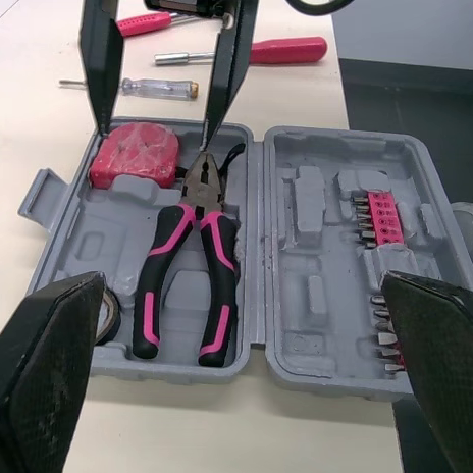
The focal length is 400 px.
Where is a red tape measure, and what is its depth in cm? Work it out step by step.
Location: (135, 154)
Opposite edges: (96, 155), (178, 155)
Apparent size = 178 - 96 = 82 px
Real size ~ 5.9 cm
Depth = focal length * real size / apparent size = 400 * 5.9 / 82 = 28.8 cm
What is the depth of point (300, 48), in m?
0.40
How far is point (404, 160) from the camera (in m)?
0.29
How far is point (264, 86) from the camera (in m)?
0.38
